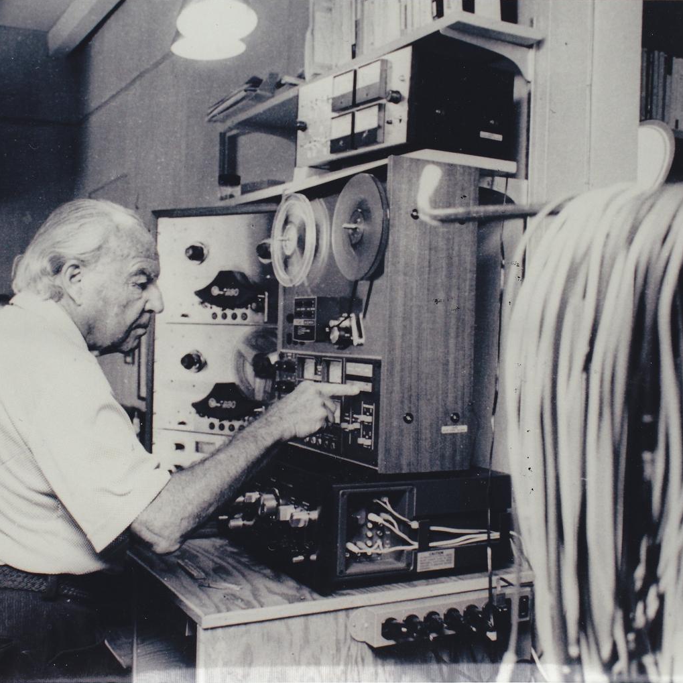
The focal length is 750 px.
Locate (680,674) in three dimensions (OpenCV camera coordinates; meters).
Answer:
(0.50, 0.49, 1.10)

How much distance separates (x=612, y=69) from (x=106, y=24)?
2804mm

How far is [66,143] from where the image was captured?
166 inches

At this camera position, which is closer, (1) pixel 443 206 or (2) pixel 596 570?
(2) pixel 596 570

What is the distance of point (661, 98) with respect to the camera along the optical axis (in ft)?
7.21

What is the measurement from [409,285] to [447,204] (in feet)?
0.66

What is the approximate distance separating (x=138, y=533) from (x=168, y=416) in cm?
117

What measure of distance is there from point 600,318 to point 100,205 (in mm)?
1152

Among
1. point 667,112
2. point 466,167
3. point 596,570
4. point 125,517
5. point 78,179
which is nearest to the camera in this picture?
point 596,570

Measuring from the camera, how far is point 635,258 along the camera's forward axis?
104 centimetres

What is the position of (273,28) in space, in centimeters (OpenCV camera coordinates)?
(-25, -116, 278)

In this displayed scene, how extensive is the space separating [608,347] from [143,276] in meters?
1.11

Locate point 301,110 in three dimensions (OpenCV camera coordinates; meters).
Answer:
(-0.11, -0.62, 2.01)

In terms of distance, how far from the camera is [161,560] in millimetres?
1757

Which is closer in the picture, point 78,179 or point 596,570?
point 596,570

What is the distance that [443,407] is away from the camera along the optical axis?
165 cm

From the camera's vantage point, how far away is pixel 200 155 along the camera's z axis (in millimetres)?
3269

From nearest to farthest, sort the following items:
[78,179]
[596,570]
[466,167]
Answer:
[596,570] → [466,167] → [78,179]

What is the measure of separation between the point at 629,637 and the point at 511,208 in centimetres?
69

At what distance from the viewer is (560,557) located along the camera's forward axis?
3.79 feet

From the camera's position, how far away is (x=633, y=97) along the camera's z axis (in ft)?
5.49

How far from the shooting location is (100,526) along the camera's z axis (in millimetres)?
1387

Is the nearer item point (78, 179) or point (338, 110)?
point (338, 110)
